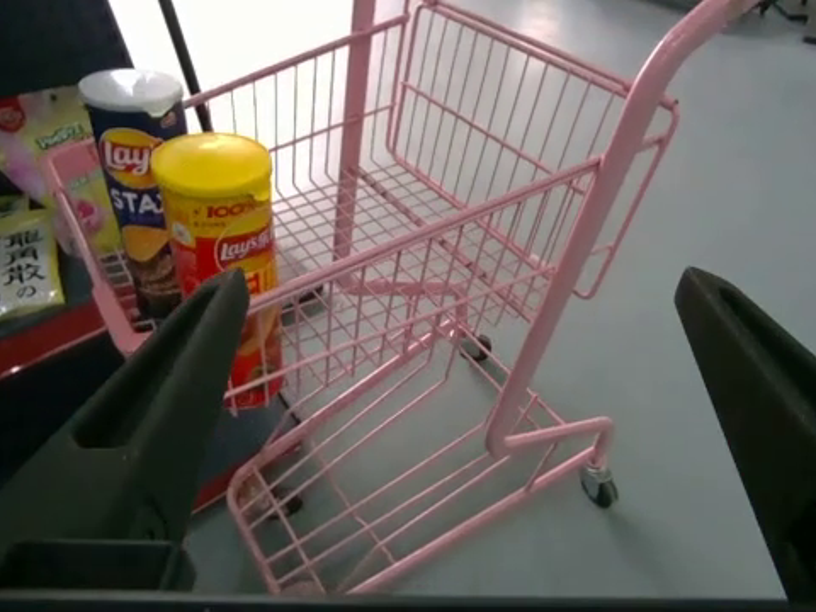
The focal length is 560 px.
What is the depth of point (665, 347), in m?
1.271
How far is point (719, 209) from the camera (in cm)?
163.3
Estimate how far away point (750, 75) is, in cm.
225.6
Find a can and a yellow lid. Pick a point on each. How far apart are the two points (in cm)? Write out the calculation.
Can: pixel (130, 96), depth ~ 38.5 cm
Yellow lid: pixel (208, 164), depth ~ 30.9 cm
Gap in the image plane ~ 10.6 cm
Depth gap = 38.5 - 30.9 = 7.6 cm
Straight-line distance = sqrt(gap in the image plane**2 + depth gap**2) = sqrt(10.6**2 + 7.6**2) = 13.0 cm
